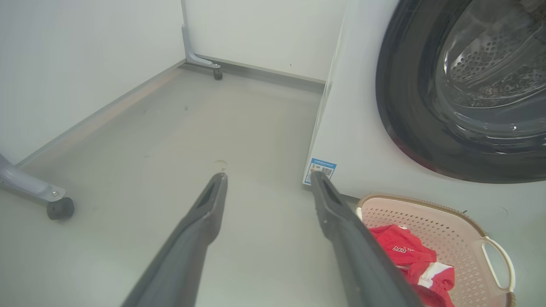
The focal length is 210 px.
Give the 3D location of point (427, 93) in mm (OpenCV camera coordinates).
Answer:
(269, -124, 356)

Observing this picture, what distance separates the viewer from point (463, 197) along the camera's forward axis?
50.9 centimetres

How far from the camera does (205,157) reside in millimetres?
734

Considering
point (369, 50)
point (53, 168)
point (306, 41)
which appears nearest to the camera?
point (369, 50)

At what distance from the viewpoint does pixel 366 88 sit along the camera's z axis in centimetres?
39.8

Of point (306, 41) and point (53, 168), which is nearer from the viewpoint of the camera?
point (53, 168)

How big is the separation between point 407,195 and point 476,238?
6.51 inches

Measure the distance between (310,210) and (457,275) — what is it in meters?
0.375

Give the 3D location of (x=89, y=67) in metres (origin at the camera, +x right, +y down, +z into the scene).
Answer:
(-0.631, -0.334, 0.686)

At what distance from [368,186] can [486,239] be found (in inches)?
10.41

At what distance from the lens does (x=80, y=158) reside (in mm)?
683

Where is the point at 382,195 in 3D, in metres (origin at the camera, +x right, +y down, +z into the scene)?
(0.256, 0.074, 0.484)

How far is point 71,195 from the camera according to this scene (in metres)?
0.583

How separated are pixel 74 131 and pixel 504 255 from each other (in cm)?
128.3

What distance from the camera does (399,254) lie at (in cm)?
46.1

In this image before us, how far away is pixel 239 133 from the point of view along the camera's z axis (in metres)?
0.842

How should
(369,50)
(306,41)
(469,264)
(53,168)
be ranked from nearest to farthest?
1. (369,50)
2. (469,264)
3. (53,168)
4. (306,41)

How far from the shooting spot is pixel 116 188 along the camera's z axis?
24.18 inches

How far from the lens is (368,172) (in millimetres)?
540

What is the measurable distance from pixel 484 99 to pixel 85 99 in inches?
43.86

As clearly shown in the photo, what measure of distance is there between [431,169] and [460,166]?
5.0 cm

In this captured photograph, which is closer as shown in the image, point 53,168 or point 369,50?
point 369,50

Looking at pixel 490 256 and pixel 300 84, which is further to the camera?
pixel 300 84
